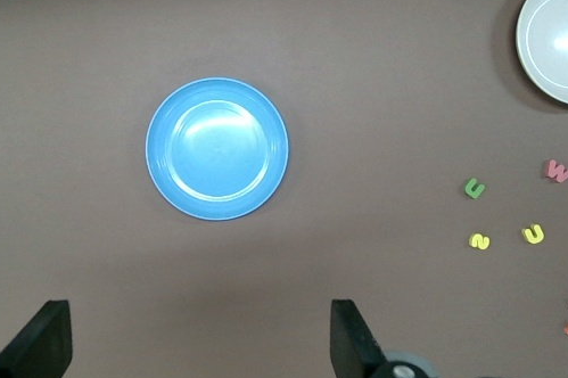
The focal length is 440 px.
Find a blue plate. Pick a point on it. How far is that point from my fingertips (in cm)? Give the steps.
Where the fingertips would meet: at (202, 309), depth: about 16.4 cm
Blue plate: at (217, 148), depth: about 62.3 cm
Ahead = object depth - fingertip depth = 62.3 - 16.4 = 45.9 cm
Right of the fingertips: about -0.7 cm
Down from the fingertips: about -5.4 cm
Total distance = sqrt(ahead^2 + right^2 + down^2) = sqrt(45.9^2 + (-0.7)^2 + (-5.4)^2) = 46.2 cm
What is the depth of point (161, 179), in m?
0.614
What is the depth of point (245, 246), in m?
0.630
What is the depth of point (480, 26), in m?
0.632
